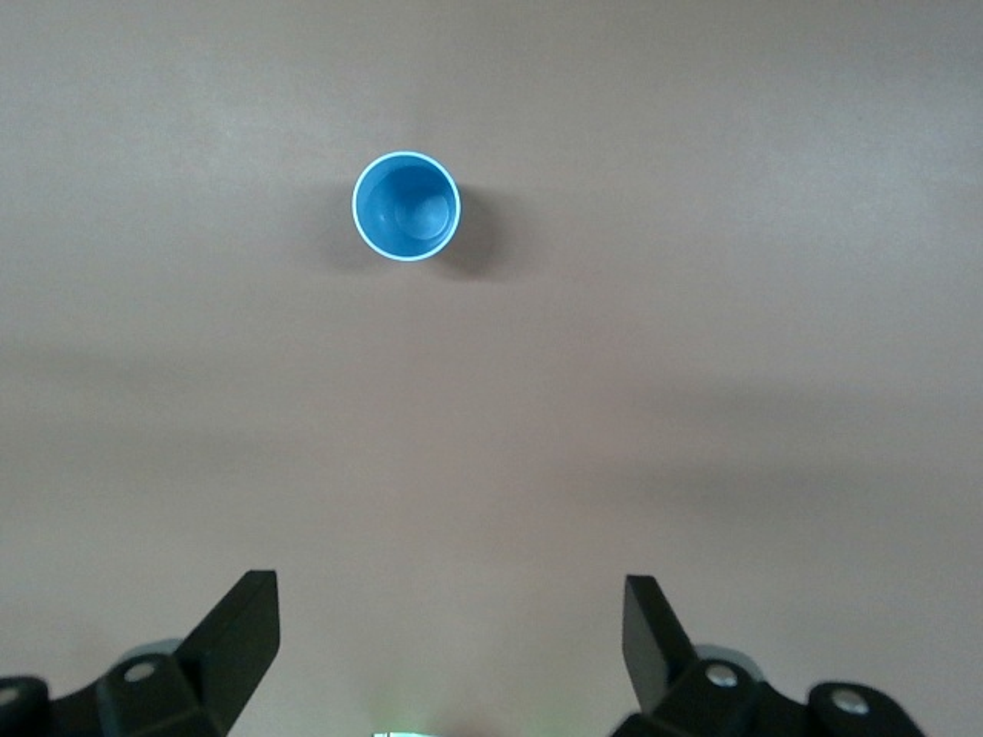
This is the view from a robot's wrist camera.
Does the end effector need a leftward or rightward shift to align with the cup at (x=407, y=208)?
left

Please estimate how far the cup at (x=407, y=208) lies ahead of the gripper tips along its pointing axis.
about 0.40 metres

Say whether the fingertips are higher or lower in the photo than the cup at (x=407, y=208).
lower

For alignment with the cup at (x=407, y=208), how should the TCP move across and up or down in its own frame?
left by 0.06 metres, up by 0.16 metres

